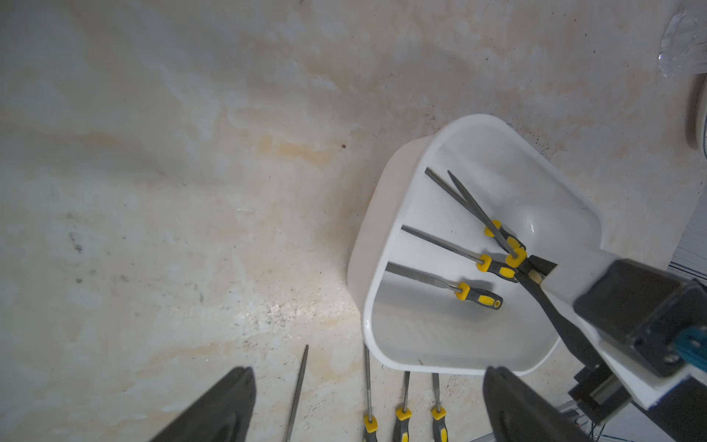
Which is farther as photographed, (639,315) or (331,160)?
(331,160)

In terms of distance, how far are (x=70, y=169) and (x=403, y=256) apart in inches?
8.53

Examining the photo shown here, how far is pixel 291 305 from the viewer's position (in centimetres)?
19.5

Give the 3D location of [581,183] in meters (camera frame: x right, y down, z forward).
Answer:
(0.277, -0.057, 0.309)

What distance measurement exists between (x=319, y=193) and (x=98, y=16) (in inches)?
5.21

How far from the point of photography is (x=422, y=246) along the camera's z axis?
9.04 inches

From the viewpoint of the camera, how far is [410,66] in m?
0.183

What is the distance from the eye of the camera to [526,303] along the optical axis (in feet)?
0.916

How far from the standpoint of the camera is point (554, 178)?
18.6 cm

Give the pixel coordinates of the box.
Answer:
[368, 268]

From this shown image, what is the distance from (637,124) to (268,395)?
52.9 centimetres

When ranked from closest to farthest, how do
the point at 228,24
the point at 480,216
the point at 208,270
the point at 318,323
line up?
the point at 228,24 < the point at 208,270 < the point at 318,323 < the point at 480,216

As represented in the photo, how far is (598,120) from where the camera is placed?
29.1 cm

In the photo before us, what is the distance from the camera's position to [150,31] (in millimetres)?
124

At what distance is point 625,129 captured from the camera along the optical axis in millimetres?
319

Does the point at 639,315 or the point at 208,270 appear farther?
the point at 208,270

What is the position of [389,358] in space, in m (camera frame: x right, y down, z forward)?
(0.019, 0.078, 0.162)

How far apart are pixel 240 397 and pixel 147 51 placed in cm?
16.0
